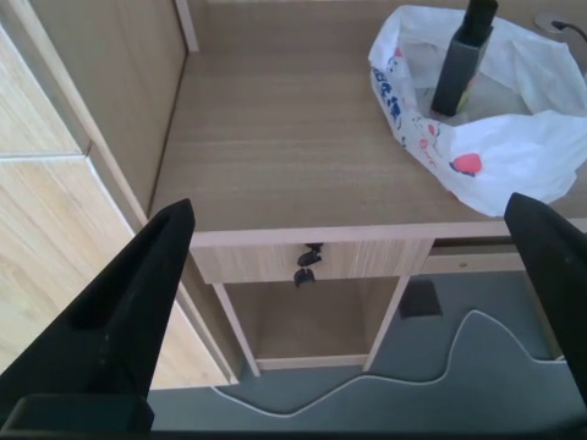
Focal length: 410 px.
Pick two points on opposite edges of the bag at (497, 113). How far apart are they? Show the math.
Actual size ~ 28.6 cm
Endpoints: (377, 34), (580, 167)
Size in pixels = sqrt((580 - 377)**2 + (167 - 34)**2) = 243 px
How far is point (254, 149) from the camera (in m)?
0.496
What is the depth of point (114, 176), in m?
0.380
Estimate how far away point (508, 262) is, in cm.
56.6
